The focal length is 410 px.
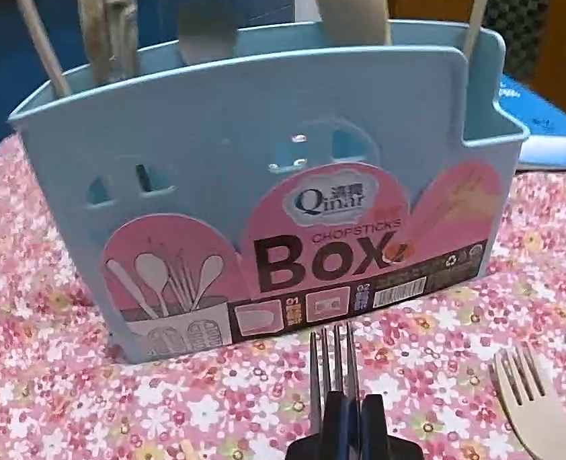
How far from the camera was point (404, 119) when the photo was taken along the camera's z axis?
12.6 centimetres

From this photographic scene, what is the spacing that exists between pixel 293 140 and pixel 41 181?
3.27 inches

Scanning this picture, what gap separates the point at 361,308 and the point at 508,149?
0.09 meters

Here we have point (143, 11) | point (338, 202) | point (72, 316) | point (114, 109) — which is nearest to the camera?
point (114, 109)

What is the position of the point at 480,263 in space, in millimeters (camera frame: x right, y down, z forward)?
(97, 15, 187)

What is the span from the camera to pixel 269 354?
6.32 inches

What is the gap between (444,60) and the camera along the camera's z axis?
0.12 metres

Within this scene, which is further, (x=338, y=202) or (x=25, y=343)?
(x=25, y=343)

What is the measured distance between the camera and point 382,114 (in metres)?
0.12

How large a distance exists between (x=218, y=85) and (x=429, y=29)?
0.382 ft

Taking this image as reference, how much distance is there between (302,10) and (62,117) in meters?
1.48

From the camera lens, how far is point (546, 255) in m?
0.21

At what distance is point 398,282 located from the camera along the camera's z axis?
0.17 meters

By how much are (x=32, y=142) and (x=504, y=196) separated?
18.3 centimetres

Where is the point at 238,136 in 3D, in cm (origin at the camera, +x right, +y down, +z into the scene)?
(-1.4, -2.7, 11.9)

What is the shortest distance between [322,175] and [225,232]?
0.04 m

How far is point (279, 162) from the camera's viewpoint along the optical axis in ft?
0.41

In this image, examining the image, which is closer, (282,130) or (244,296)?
(282,130)

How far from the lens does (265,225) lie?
0.14 meters

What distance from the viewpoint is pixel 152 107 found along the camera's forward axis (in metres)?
0.11

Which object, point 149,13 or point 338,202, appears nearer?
point 338,202

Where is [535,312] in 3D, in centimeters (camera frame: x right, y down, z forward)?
(11.5, 3.5, 16.1)

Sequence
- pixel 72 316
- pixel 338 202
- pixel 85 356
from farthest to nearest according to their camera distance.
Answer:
pixel 72 316 → pixel 85 356 → pixel 338 202
